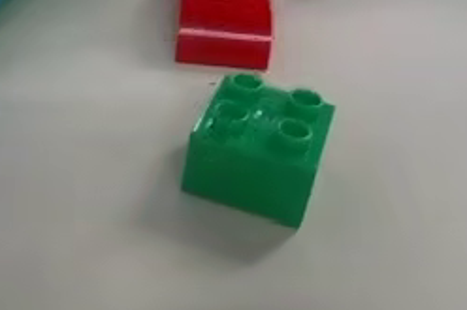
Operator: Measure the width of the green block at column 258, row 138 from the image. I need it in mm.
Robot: 32 millimeters
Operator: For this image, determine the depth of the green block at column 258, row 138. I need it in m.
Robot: 0.186 meters
